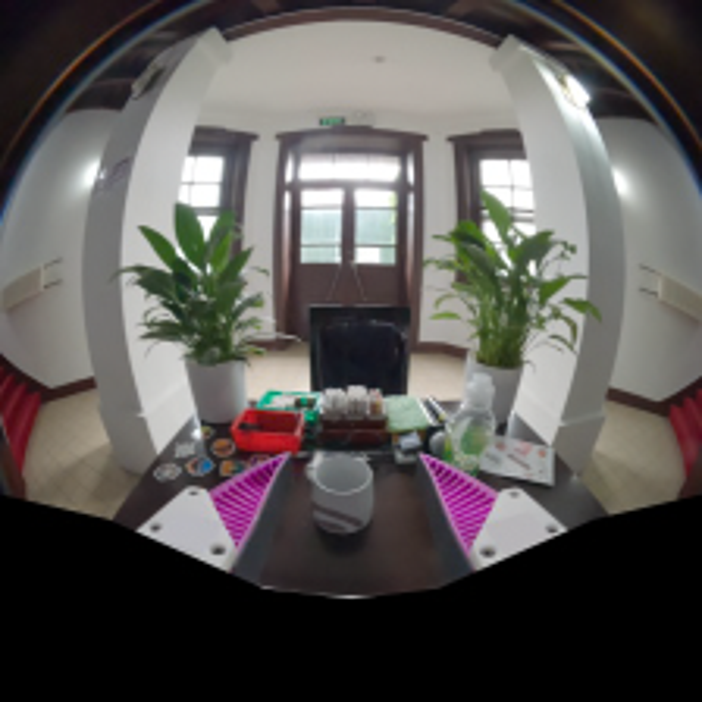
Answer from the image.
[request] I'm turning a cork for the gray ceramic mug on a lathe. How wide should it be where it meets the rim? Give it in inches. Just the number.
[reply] 2.9
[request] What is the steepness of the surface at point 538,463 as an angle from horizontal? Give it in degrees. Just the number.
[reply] 2
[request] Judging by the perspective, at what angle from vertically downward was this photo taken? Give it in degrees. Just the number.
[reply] 72
